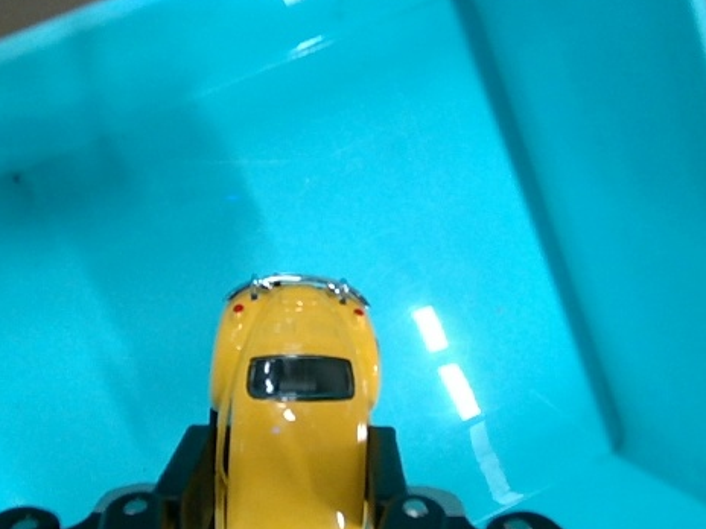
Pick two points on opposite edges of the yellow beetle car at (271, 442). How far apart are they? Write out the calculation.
True size ≈ 3.8 cm
Edge pixels: (216, 439), (365, 447)
Apparent size = √((365 - 216)² + (447 - 439)²) = 149 px
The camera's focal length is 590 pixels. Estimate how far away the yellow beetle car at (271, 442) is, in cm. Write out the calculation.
Depth = focal length × true size / apparent size = 590 × 3.8 / 149 = 15.0 cm
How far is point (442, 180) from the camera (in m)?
0.24
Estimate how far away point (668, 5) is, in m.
0.15
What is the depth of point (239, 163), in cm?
23.0
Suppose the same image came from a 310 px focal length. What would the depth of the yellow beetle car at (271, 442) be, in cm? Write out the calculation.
Depth = focal length × true size / apparent size = 310 × 3.8 / 149 = 7.9 cm
